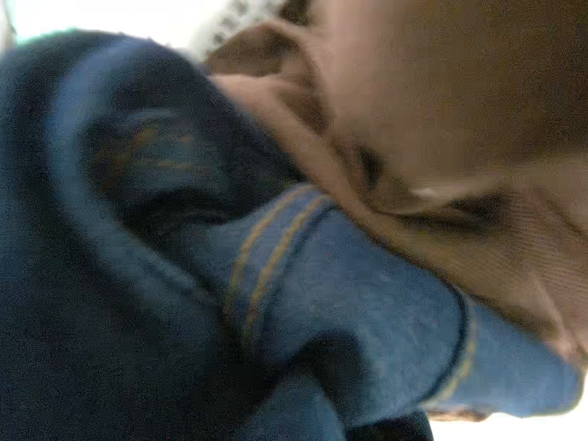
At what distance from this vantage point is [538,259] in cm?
6.6

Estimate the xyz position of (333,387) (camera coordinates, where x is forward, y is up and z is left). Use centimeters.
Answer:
(5.7, -3.6, -0.9)

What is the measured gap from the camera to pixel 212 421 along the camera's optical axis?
2.18 inches

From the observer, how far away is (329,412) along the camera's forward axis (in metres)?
0.050

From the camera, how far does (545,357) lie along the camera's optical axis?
0.068 m

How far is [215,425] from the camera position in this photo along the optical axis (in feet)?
0.181

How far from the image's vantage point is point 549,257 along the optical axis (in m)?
0.065

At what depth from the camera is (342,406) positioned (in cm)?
5.5

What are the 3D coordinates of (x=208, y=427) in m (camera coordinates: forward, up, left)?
(0.055, -0.043, 0.019)

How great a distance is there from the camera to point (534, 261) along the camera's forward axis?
66mm

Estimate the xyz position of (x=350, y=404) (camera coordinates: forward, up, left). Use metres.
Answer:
(0.055, -0.038, -0.012)

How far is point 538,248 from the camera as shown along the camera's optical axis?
0.066 metres
